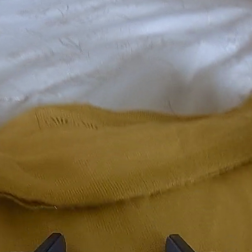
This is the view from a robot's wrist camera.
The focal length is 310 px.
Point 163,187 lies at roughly 0.19 m from the camera.
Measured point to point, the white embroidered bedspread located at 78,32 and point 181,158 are 0.31 m apart.
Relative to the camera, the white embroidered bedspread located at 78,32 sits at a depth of 0.44 m.
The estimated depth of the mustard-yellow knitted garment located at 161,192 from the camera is 0.19 m.
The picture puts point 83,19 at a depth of 0.50 m.
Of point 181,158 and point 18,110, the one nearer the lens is point 181,158.
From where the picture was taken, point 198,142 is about 0.21 m away.
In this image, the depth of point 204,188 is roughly 0.20 m.
